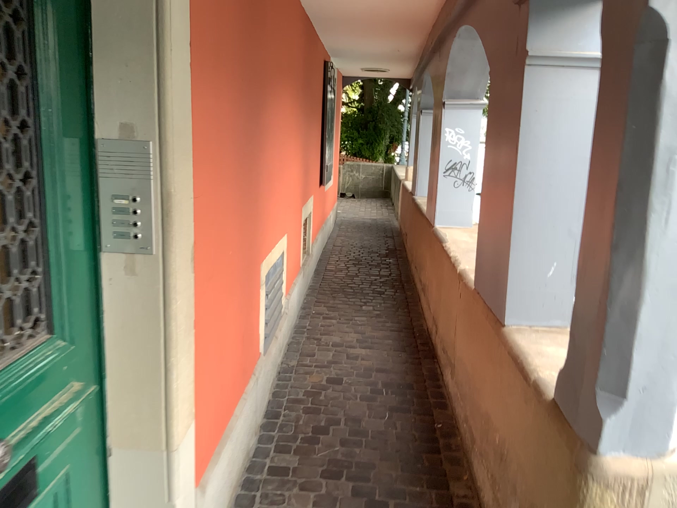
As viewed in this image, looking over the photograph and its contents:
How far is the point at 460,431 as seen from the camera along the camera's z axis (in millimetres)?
2680

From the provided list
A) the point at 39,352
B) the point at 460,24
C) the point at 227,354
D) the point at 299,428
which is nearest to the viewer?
the point at 39,352

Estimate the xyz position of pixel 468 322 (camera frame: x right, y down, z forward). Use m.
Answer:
(0.64, 0.33, 2.69)

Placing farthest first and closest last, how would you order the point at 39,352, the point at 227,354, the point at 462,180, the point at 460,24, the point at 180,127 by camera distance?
the point at 462,180
the point at 460,24
the point at 227,354
the point at 180,127
the point at 39,352

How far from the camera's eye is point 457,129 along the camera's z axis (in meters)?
4.20

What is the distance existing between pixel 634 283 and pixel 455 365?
1826 millimetres

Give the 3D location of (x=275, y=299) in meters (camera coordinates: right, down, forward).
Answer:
(-0.33, 0.26, 3.24)

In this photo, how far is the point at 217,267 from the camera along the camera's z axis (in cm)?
184

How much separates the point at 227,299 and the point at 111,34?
0.97m

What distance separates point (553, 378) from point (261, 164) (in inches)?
62.4

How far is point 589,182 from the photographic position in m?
1.32

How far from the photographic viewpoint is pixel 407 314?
4438 millimetres

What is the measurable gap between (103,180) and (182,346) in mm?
484

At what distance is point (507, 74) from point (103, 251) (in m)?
1.51

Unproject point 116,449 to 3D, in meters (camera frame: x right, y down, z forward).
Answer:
(-0.60, 0.54, 1.55)

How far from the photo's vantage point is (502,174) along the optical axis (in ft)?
6.95

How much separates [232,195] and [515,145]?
103cm

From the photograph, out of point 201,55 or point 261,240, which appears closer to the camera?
point 201,55

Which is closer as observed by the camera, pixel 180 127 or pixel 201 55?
pixel 180 127

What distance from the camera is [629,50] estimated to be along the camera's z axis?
3.79ft

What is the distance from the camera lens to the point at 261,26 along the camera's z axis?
96.1 inches

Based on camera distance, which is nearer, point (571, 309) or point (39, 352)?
point (39, 352)

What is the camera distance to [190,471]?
165 centimetres
